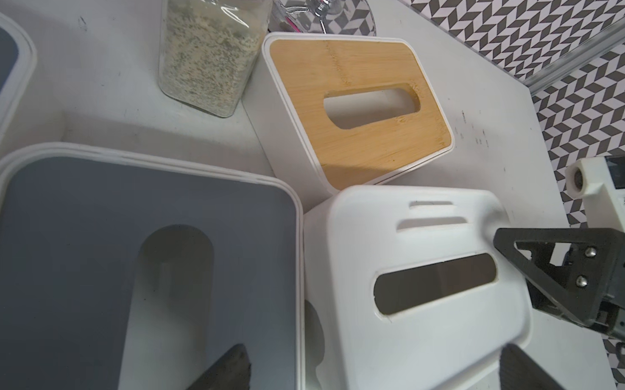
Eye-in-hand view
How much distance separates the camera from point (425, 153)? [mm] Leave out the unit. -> 264
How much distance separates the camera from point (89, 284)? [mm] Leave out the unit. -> 132
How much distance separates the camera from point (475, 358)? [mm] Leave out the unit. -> 182
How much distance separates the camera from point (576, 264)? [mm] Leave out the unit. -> 180
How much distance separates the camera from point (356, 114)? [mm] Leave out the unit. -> 251
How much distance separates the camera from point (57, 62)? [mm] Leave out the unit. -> 199
